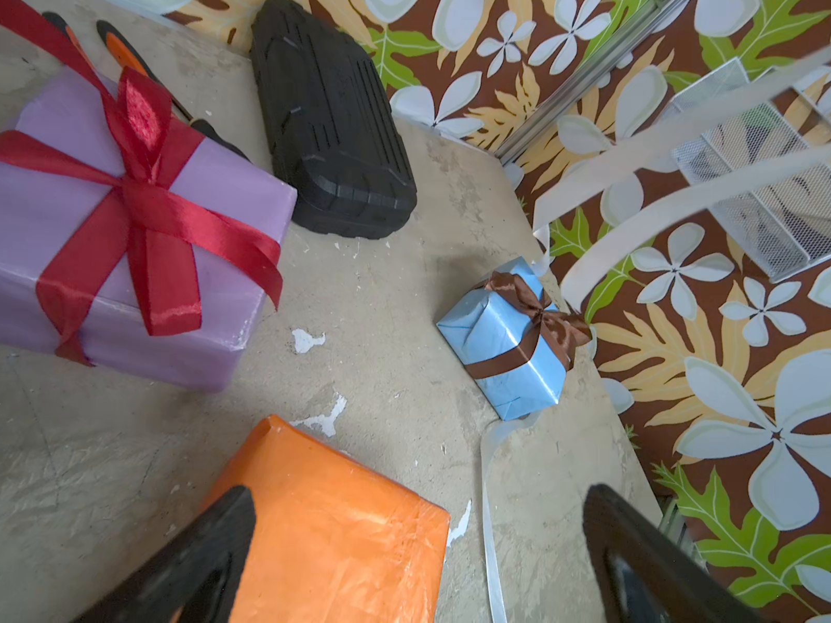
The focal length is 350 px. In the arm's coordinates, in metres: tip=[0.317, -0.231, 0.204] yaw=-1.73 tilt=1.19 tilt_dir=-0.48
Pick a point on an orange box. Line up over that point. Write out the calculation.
Orange box: pixel (345, 559)
Going straight down, the gripper lands at: (279, 534)
Gap right in the picture ≈ 0.036 m
Gap up in the picture ≈ -0.009 m
Picture right, in the arm's axes = (cos(yaw), sin(yaw)) = (cos(-1.73), sin(-1.73)) = (-0.159, -0.987)
Picture up, in the arm's axes = (-sin(yaw), cos(yaw)) = (0.987, -0.159)
Move = gap right × picture right + gap up × picture up = 0.036 × (-0.159, -0.987) + (-0.009) × (0.987, -0.159) = (-0.015, -0.034) m
Goal = tip + move = (0.317, -0.231) + (-0.015, -0.034) = (0.302, -0.265) m
Length of the move = √((-0.015)² + (-0.034)²) = 0.037 m
Lined up before moving (within 0.02 m)? 0.037 ≥ 0.02, so no
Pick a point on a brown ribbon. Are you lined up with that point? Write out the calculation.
Brown ribbon: pixel (563, 329)
Going straight down, the gripper lands at: (279, 534)
Gap right in the picture ≈ 0.279 m
Gap up in the picture ≈ 0.203 m
Picture right, in the arm's axes = (cos(yaw), sin(yaw)) = (cos(-1.73), sin(-1.73)) = (-0.159, -0.987)
Picture up, in the arm's axes = (-sin(yaw), cos(yaw)) = (0.987, -0.159)
Move = gap right × picture right + gap up × picture up = 0.279 × (-0.159, -0.987) + 0.203 × (0.987, -0.159) = (0.156, -0.308) m
Goal = tip + move = (0.317, -0.231) + (0.156, -0.308) = (0.473, -0.539) m
Length of the move = √(0.156² + (-0.308)²) = 0.345 m
Lined up (within 0.02 m)? 0.345 ≥ 0.02, so no
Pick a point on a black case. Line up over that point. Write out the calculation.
Black case: pixel (338, 152)
Going straight down, the gripper lands at: (279, 534)
Gap right in the picture ≈ -0.012 m (as if seen from straight overhead; perspective puts the point's pixel right of the landing spot)
Gap up in the picture ≈ 0.289 m
Picture right, in the arm's axes = (cos(yaw), sin(yaw)) = (cos(-1.73), sin(-1.73)) = (-0.159, -0.987)
Picture up, in the arm's axes = (-sin(yaw), cos(yaw)) = (0.987, -0.159)
Move = gap right × picture right + gap up × picture up = -0.012 × (-0.159, -0.987) + 0.289 × (0.987, -0.159) = (0.287, -0.034) m
Goal = tip + move = (0.317, -0.231) + (0.287, -0.034) = (0.604, -0.265) m
Length of the move = √(0.287² + (-0.034)²) = 0.289 m
Lined up before moving (within 0.02 m)? 0.289 ≥ 0.02, so no
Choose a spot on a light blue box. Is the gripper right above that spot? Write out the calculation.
Light blue box: pixel (484, 327)
Going straight down, the gripper lands at: (279, 534)
Gap right in the picture ≈ 0.176 m
Gap up in the picture ≈ 0.182 m
Picture right, in the arm's axes = (cos(yaw), sin(yaw)) = (cos(-1.73), sin(-1.73)) = (-0.159, -0.987)
Picture up, in the arm's axes = (-sin(yaw), cos(yaw)) = (0.987, -0.159)
Move = gap right × picture right + gap up × picture up = 0.176 × (-0.159, -0.987) + 0.182 × (0.987, -0.159) = (0.152, -0.203) m
Goal = tip + move = (0.317, -0.231) + (0.152, -0.203) = (0.469, -0.434) m
Length of the move = √(0.152² + (-0.203)²) = 0.254 m
Lined up (within 0.02 m)? 0.254 ≥ 0.02, so no
